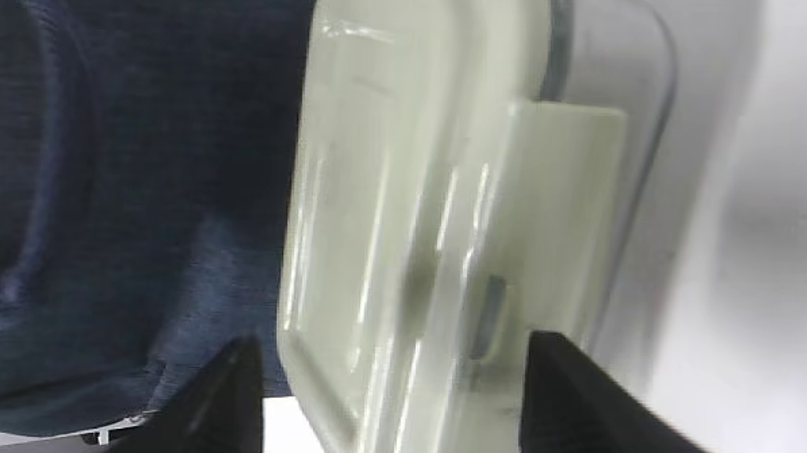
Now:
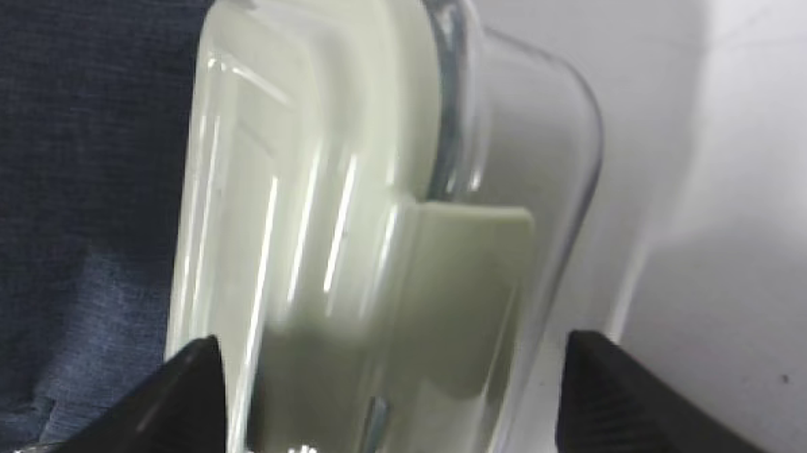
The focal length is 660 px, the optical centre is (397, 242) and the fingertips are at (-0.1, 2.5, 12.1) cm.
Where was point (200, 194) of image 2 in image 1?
[314, 149]
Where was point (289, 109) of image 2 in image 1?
[412, 50]
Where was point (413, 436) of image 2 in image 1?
[526, 307]
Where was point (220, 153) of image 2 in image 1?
[335, 108]
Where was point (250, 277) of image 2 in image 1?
[368, 204]
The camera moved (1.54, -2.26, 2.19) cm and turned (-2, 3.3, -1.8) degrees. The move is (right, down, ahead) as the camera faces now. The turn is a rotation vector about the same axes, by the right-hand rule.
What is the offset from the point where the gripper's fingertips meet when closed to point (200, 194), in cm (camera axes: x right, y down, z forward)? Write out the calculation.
Match in image 1: (314, 149)
Lens distortion: small
With the camera's turn undone = (314, 149) rotated by (2, -3.3, 1.8) degrees = (278, 121)
Disparity in x = 278 - 200 = 78 px
Pixels from centre = 278 - 397 = -119 px
Depth = (focal length * move right - pixels from centre * move ahead) / disparity = (660 * 1.54 - (-119) * 2.19) / 78 = (1016.4 - (-260.61)) / 78 = 1277.01 / 78 = 16.4 cm
Right of the camera = (x - centre x) * depth / focal length = (200 - 397) * 16.4 / 660 = -4.9 cm
Down from the camera = (y - centre y) * depth / focal length = (194 - 242) * 16.4 / 660 = -1.2 cm
From the fingertips = (right, down, depth) - fingertips = (-4.9, -1.2, 16.4) - (-0.1, 2.5, 12.1) = (-4.8, -3.7, 4.3) cm
Between the fingers? no
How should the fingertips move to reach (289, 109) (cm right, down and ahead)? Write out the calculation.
Match in image 1: (412, 50)
Lens distortion: small
With the camera's turn undone = (412, 50) rotated by (2, -3.3, 1.8) degrees = (380, 25)
Disparity in x = 380 - 289 = 91 px
Pixels from centre = 380 - 397 = -17 px
Depth = (focal length * move right - pixels from centre * move ahead) / disparity = (660 * 1.54 - (-17) * 2.19) / 91 = (1016.4 - (-37.23)) / 91 = 1053.63 / 91 = 11.6 cm
Right of the camera = (x - centre x) * depth / focal length = (289 - 397) * 11.6 / 660 = -1.9 cm
Down from the camera = (y - centre y) * depth / focal length = (109 - 242) * 11.6 / 660 = -2.3 cm
From the fingertips = (right, down, depth) - fingertips = (-1.9, -2.3, 11.6) - (-0.1, 2.5, 12.1) = (-1.8, -4.8, -0.5) cm
Between the fingers? no
